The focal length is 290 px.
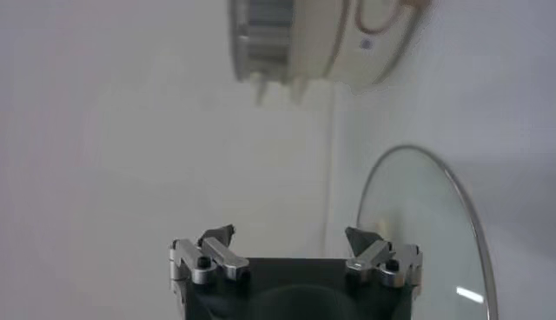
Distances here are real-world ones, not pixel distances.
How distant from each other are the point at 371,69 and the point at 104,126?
0.659 m

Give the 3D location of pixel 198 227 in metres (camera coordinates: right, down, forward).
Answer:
(-0.207, 0.169, 0.731)

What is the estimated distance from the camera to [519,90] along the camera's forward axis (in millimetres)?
208

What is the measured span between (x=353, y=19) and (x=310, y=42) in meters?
0.056

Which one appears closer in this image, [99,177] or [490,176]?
[490,176]

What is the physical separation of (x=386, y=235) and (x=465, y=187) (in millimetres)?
171

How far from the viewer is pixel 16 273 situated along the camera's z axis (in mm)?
733

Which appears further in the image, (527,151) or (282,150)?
(282,150)

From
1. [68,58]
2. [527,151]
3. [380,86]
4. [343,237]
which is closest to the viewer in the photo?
[527,151]

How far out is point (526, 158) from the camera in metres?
0.201

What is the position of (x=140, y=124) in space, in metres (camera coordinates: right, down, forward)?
(-0.352, -0.092, 0.721)

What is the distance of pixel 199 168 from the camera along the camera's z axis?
72.6cm

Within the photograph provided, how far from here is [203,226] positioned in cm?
73.1

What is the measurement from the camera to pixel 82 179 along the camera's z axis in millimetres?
725

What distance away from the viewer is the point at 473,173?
24.8cm

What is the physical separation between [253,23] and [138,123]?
0.514 metres

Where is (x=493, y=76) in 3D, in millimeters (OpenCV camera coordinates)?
(175, -69, 230)

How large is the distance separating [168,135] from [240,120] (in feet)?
0.613

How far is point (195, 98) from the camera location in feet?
2.361

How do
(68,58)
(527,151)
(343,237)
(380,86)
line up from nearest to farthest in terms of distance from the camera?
(527,151) < (380,86) < (343,237) < (68,58)

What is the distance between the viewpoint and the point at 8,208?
0.724 meters

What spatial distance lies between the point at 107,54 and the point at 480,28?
78.3 centimetres

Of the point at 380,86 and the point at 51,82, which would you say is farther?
the point at 51,82
